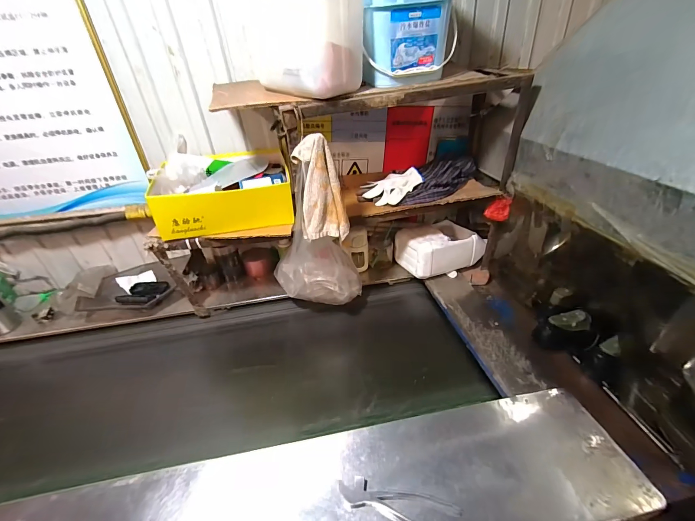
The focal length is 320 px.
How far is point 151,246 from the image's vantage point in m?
0.820

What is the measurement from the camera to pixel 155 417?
0.729m

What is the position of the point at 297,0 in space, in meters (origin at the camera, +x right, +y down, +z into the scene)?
(-0.119, -0.625, 0.771)

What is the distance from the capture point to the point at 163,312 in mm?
999

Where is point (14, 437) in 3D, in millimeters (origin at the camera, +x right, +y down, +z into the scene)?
(-733, 389, 707)

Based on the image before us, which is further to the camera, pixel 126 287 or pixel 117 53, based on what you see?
pixel 126 287

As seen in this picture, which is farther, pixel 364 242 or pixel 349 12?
pixel 364 242

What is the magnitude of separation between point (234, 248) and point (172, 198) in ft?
1.152

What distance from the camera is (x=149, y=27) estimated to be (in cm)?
79.6

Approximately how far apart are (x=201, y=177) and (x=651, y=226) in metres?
1.050

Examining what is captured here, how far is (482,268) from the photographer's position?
1.116 m

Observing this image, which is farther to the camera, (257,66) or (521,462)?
(257,66)

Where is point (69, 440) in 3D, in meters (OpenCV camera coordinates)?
(-0.605, 0.393, 0.700)

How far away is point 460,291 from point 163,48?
1075mm

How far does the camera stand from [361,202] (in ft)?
3.065

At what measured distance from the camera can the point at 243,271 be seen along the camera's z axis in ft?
3.690

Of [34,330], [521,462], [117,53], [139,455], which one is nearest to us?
[521,462]

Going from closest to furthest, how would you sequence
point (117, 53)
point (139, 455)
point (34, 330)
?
1. point (139, 455)
2. point (117, 53)
3. point (34, 330)

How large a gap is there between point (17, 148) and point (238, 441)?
0.988m

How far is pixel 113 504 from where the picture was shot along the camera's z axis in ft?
1.757

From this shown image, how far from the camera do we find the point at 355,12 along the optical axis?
0.636 meters

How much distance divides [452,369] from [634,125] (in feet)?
2.003

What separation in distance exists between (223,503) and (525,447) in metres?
0.546
